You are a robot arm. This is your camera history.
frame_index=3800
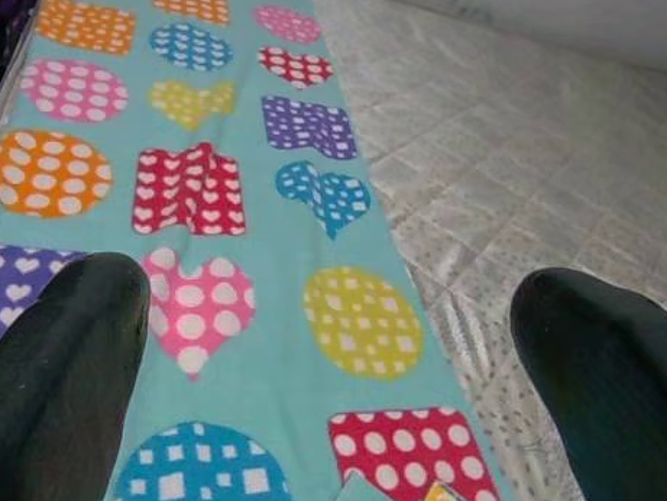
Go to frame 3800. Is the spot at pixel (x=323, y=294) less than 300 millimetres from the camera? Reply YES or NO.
NO
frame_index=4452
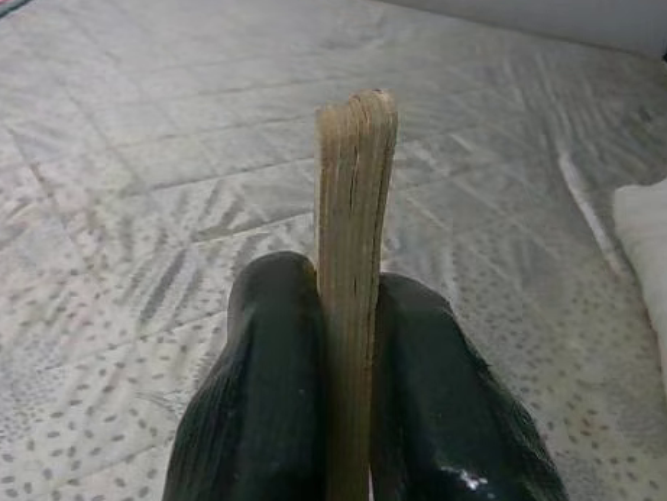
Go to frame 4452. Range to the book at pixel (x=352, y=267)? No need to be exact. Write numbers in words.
eighty-four millimetres
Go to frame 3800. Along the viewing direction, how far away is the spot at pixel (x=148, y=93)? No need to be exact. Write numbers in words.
seven hundred thirty-two millimetres
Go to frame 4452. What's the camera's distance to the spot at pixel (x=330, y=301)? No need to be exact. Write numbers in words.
eighty-four millimetres
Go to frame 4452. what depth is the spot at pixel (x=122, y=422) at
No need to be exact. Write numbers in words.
four hundred twenty-six millimetres
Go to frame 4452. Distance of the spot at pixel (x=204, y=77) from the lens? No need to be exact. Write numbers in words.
eight hundred sixty-one millimetres
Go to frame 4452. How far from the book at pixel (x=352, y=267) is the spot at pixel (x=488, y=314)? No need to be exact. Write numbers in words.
five hundred thirty-nine millimetres
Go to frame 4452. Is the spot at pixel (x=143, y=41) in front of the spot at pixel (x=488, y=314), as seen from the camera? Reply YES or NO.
NO
